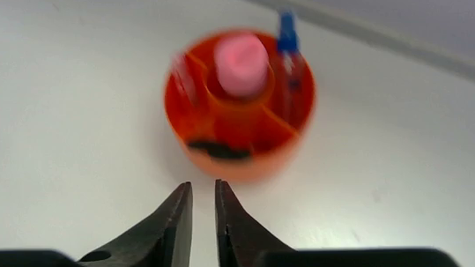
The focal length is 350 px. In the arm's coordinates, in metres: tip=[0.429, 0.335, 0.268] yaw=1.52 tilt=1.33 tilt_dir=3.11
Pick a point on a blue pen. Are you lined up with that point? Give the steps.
Blue pen: pixel (286, 30)
Where the gripper would land if it went straight down: (225, 264)
Offset right in the image ≈ 0.065 m
Offset up in the image ≈ 0.190 m
Image right, in the arm's axes = (cos(yaw), sin(yaw)) = (cos(1.52), sin(1.52)) = (0.051, 0.999)
Image up, in the arm's axes = (-sin(yaw), cos(yaw)) = (-0.999, 0.051)
Move = offset right × image right + offset up × image up = 0.065 × (0.051, 0.999) + 0.190 × (-0.999, 0.051) = (-0.186, 0.075) m
Target = tip + move = (0.429, 0.335) + (-0.186, 0.075) = (0.243, 0.410) m
Length of the move = √((-0.186)² + 0.075²) = 0.201 m
Lined up (within 0.02 m)? 0.201 ≥ 0.02, so no
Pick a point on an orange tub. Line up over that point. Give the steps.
Orange tub: pixel (240, 161)
Where the gripper would land if it went straight down: (225, 264)
Offset right in the image ≈ 0.017 m
Offset up in the image ≈ 0.074 m
Image right, in the arm's axes = (cos(yaw), sin(yaw)) = (cos(1.52), sin(1.52)) = (0.051, 0.999)
Image up, in the arm's axes = (-sin(yaw), cos(yaw)) = (-0.999, 0.051)
Move = offset right × image right + offset up × image up = 0.017 × (0.051, 0.999) + 0.074 × (-0.999, 0.051) = (-0.073, 0.021) m
Target = tip + move = (0.429, 0.335) + (-0.073, 0.021) = (0.356, 0.356) m
Length of the move = √((-0.073)² + 0.021²) = 0.076 m
Lined up to begin with (within 0.02 m)? 0.076 ≥ 0.02, so no
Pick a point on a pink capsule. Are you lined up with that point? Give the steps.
Pink capsule: pixel (240, 63)
Where the gripper would land if it went straight down: (225, 264)
Offset right in the image ≈ 0.020 m
Offset up in the image ≈ 0.130 m
Image right, in the arm's axes = (cos(yaw), sin(yaw)) = (cos(1.52), sin(1.52)) = (0.051, 0.999)
Image up, in the arm's axes = (-sin(yaw), cos(yaw)) = (-0.999, 0.051)
Move = offset right × image right + offset up × image up = 0.020 × (0.051, 0.999) + 0.130 × (-0.999, 0.051) = (-0.129, 0.027) m
Target = tip + move = (0.429, 0.335) + (-0.129, 0.027) = (0.300, 0.362) m
Length of the move = √((-0.129)² + 0.027²) = 0.132 m
Lined up (within 0.02 m)? 0.132 ≥ 0.02, so no
